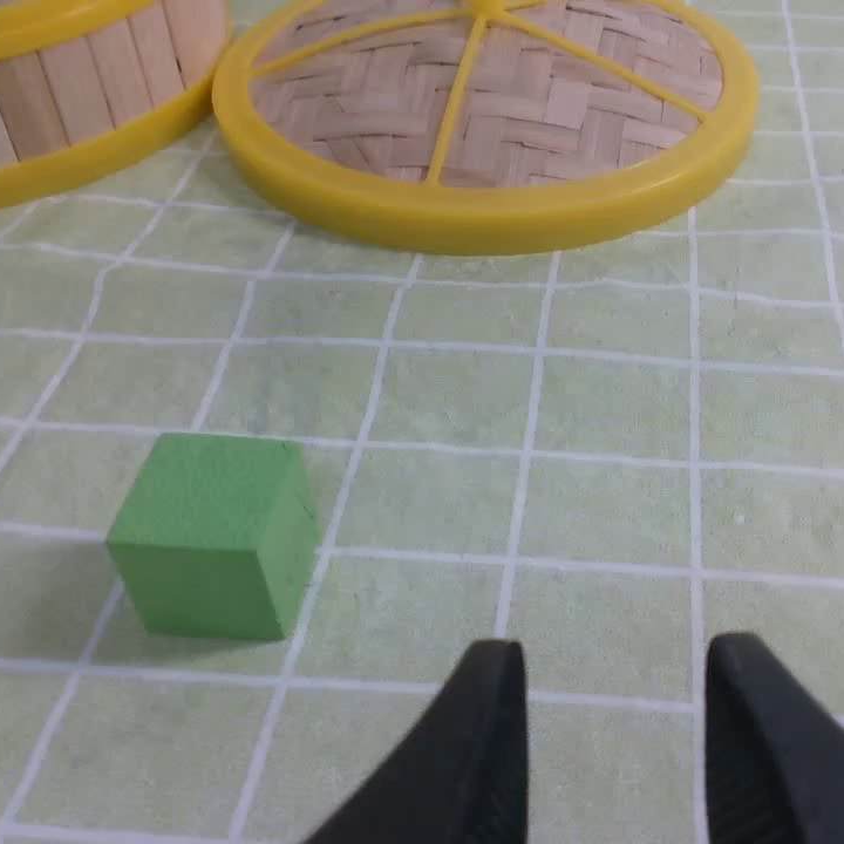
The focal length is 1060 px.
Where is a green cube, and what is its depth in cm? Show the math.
Pixel: (213, 535)
Opposite edges: (110, 529), (319, 544)
Apparent size = sqrt((319 - 110)^2 + (544 - 529)^2) = 210 px
True size ≈ 5.1 cm
Depth = focal length * true size / apparent size = 1060 * 5.1 / 210 = 25.7 cm
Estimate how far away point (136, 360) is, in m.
0.328
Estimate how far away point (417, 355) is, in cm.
33.1
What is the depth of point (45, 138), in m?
0.385
